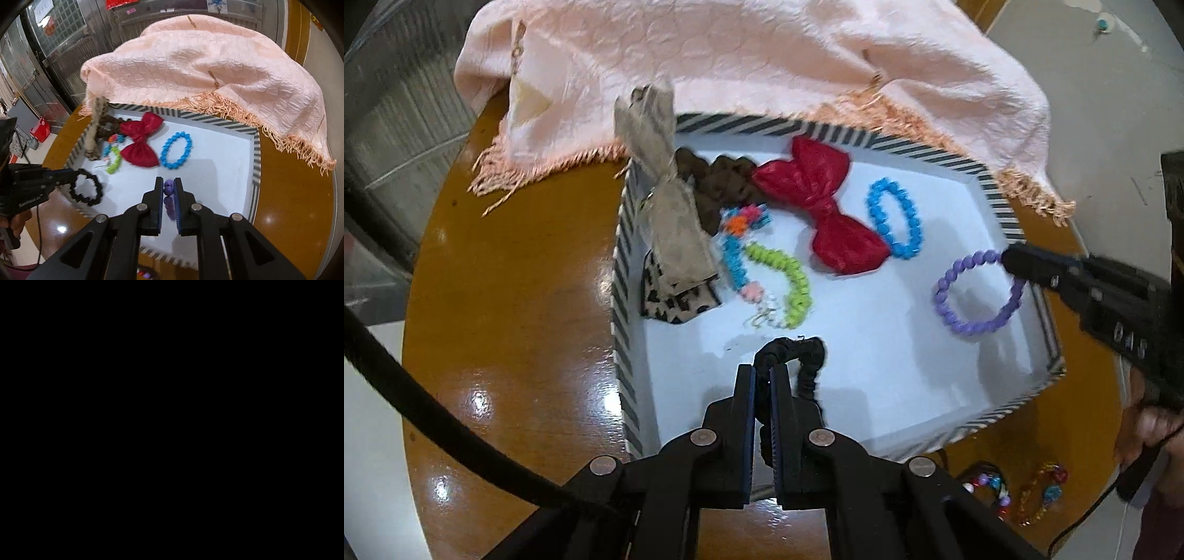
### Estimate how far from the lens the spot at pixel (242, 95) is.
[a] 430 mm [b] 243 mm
[b]

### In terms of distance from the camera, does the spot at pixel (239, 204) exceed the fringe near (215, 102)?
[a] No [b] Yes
[a]

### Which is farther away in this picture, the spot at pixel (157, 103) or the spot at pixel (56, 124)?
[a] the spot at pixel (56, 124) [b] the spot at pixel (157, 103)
[a]

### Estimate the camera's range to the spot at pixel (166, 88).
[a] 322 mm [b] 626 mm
[a]

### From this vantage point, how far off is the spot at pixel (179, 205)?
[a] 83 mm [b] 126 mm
[a]

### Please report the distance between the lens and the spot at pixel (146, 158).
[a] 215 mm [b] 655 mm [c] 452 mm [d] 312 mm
[a]

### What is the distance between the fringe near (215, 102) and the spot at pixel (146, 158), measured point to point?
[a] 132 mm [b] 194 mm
[b]

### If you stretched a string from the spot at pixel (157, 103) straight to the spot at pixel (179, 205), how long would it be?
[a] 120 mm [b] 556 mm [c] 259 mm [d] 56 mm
[c]

